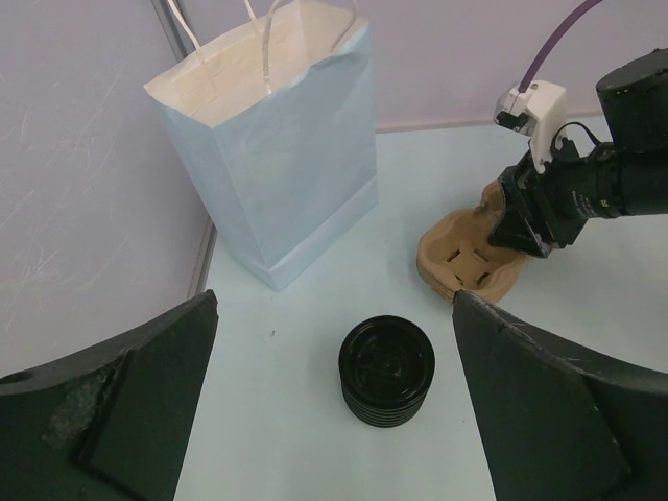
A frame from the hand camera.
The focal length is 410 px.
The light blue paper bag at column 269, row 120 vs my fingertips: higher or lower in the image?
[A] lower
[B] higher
B
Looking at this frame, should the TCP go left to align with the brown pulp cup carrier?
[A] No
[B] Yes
A
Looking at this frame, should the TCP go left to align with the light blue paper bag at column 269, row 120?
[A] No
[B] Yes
B
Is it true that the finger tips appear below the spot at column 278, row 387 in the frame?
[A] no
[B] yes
A
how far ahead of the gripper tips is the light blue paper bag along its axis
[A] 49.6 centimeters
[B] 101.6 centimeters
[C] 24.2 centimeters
C
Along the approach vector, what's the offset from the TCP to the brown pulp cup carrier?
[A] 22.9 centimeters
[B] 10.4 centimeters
A
